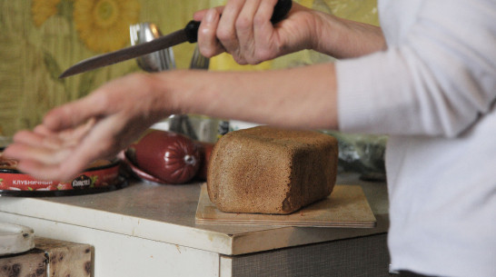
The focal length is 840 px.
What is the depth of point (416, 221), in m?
0.65
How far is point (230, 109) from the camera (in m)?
0.60
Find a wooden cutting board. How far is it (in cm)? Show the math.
Pixel: (310, 215)
Edge pixels: (197, 215), (370, 210)
Span in the image = sqrt((370 - 197)^2 + (215 - 210)^2) = 173 px
Real span ≈ 21.6 cm
Distance from the camera = focal length * real span / span in the image = 840 * 21.6 / 173 = 104.9 cm
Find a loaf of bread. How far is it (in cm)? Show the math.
Pixel: (271, 170)
Edge pixels: (207, 178), (337, 162)
Span in the image = sqrt((337 - 207)^2 + (178 - 162)^2) = 131 px
Real span ≈ 16.2 cm
Distance from the camera = focal length * real span / span in the image = 840 * 16.2 / 131 = 103.9 cm
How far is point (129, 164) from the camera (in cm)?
139.3
